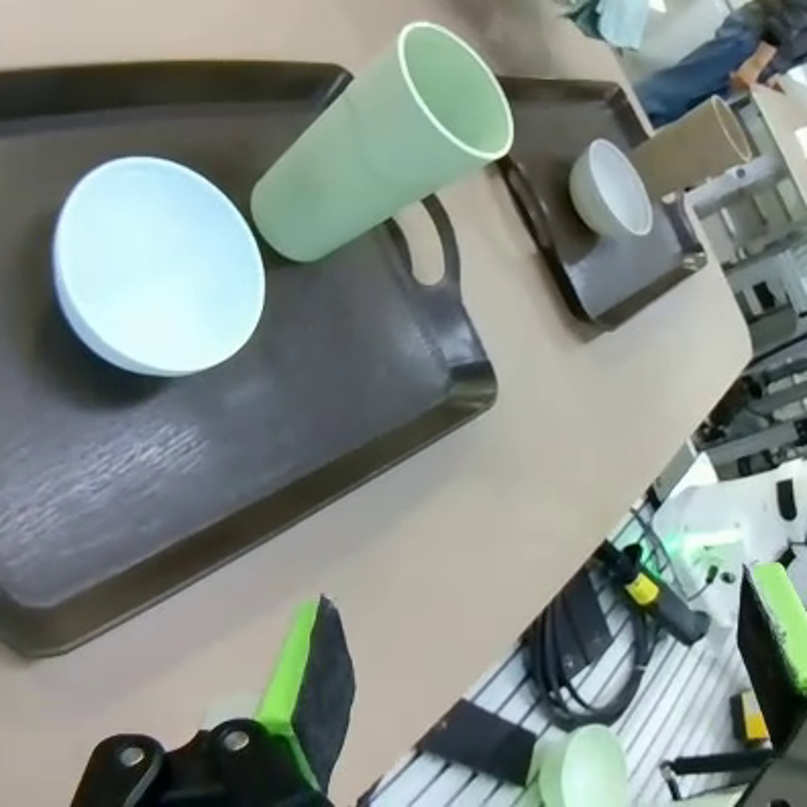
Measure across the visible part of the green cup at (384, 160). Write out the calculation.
Real span: about 8.1 cm
Edges: (328, 106), (422, 196)
Span in pixels = sqrt((422 - 328)^2 + (196 - 106)^2) = 130 px
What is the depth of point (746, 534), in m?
1.044
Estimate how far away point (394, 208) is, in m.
0.463
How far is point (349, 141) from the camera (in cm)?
42.2
